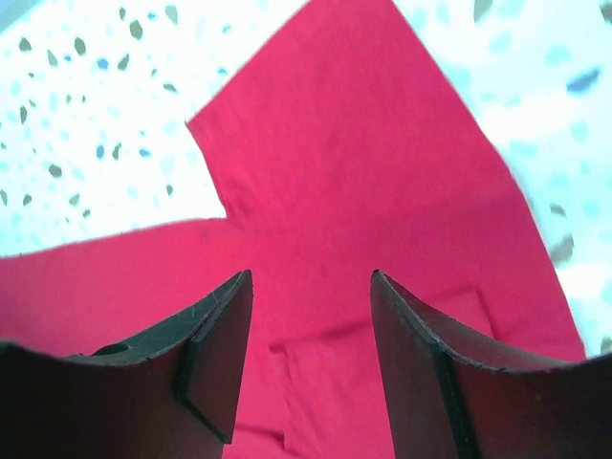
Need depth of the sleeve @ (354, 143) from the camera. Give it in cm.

It's 27.6 centimetres away.

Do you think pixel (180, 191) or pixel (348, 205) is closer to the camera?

pixel (348, 205)

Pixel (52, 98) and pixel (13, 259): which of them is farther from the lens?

Pixel (13, 259) sits farther back.

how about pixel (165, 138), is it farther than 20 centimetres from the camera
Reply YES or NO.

YES

